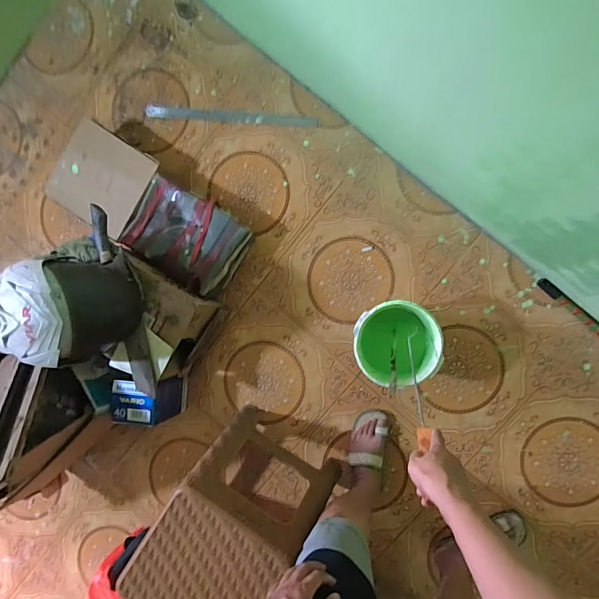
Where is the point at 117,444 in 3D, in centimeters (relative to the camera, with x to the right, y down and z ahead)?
(-57.7, 46.4, 126.2)

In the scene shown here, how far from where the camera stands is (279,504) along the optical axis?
1173mm

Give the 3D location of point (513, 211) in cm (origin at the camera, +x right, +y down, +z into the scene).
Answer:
(49.3, -19.9, 91.2)

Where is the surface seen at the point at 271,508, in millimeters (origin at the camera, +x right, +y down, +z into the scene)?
(-83, 644, 1173)

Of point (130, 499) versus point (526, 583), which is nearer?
point (526, 583)

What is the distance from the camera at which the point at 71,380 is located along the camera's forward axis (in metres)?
1.03

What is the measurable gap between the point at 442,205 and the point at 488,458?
727mm

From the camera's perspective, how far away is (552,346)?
105.0 cm

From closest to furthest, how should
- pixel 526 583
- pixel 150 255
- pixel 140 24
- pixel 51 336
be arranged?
pixel 526 583
pixel 51 336
pixel 150 255
pixel 140 24

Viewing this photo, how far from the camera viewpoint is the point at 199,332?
1.12 m

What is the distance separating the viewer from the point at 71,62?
4.347 ft

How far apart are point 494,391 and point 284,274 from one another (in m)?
0.69

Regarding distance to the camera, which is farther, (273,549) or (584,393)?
(584,393)

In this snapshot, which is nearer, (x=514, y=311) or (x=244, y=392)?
(x=514, y=311)

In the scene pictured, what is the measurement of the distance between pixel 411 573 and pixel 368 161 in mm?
1207

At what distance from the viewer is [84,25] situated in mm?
1319

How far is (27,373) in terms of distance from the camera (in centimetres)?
101.0

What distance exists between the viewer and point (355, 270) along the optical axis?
1.16 metres

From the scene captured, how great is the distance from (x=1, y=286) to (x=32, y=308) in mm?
102

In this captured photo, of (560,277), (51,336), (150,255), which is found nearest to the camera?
(51,336)

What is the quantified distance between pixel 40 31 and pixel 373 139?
42.68 inches

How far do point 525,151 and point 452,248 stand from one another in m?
0.41

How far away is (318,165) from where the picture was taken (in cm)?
119.8
